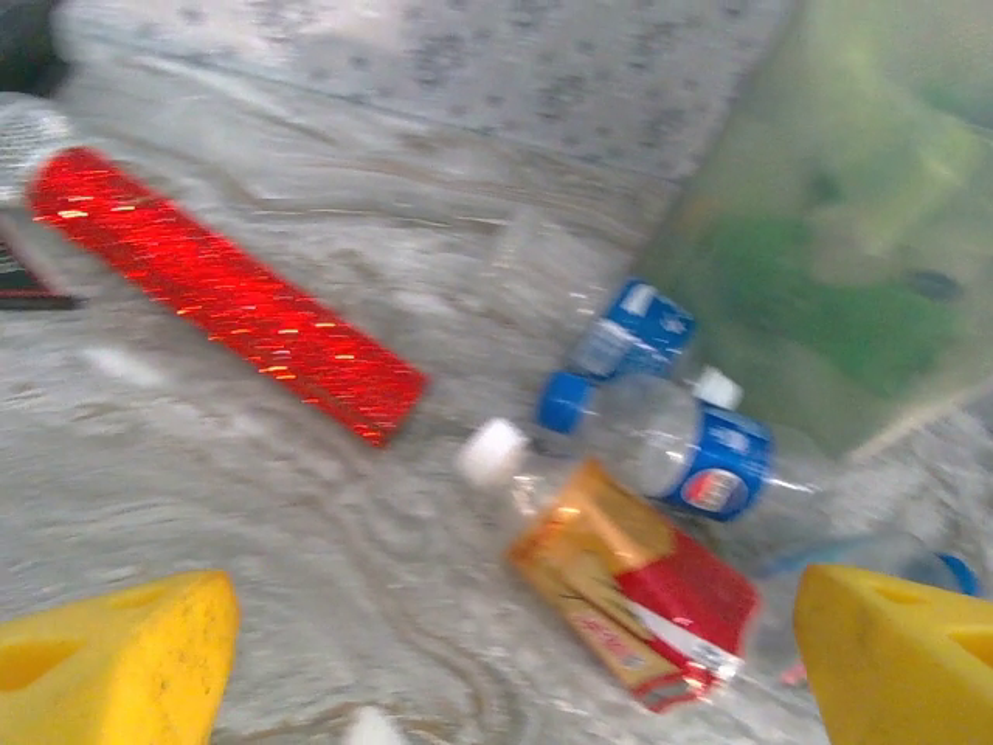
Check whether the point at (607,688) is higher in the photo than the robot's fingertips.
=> no
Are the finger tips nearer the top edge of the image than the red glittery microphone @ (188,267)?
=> no
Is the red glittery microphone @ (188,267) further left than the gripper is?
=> yes
